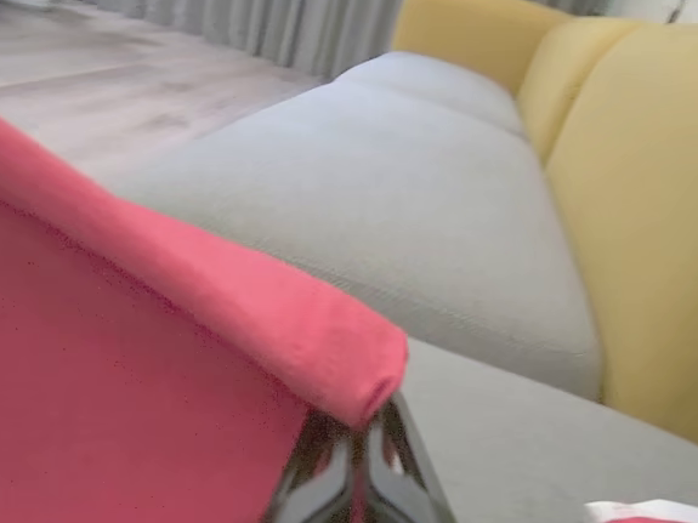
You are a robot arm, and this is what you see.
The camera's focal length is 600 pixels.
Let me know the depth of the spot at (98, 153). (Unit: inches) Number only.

63.8

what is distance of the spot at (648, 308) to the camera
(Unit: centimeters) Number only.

59.8

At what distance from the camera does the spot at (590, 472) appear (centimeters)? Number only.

33.2

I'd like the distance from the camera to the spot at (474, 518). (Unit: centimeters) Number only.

26.5

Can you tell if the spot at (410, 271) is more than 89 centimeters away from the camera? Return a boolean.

False

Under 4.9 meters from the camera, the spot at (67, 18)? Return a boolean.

True

